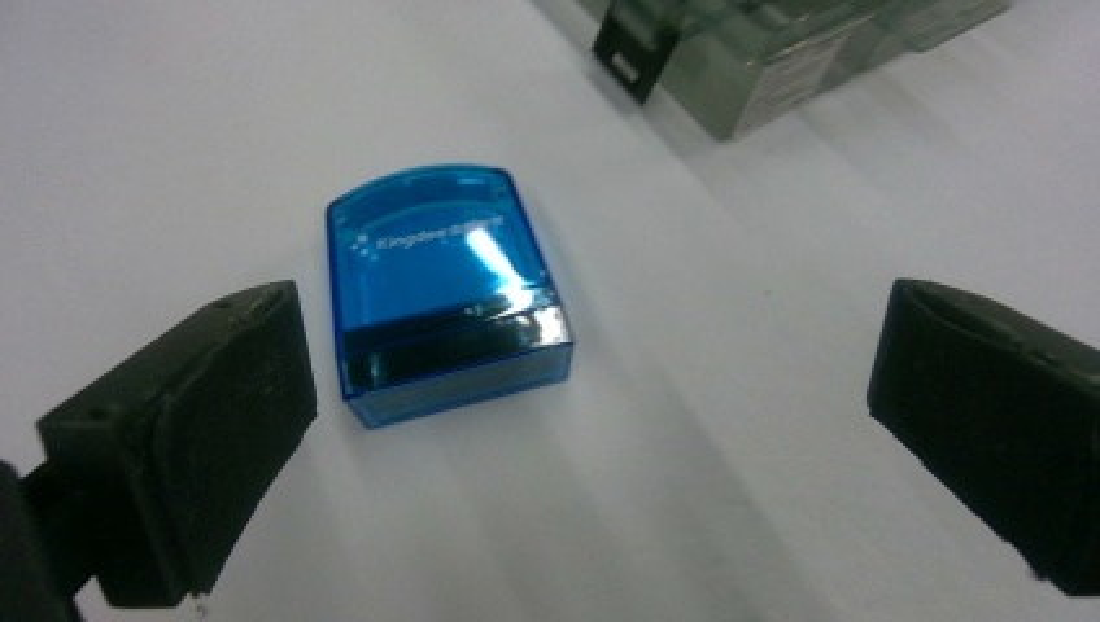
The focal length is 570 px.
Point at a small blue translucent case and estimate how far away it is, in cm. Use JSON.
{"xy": [447, 312], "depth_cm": 12.4}
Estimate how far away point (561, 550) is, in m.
0.118
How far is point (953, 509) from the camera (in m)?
0.123
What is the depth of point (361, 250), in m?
0.132
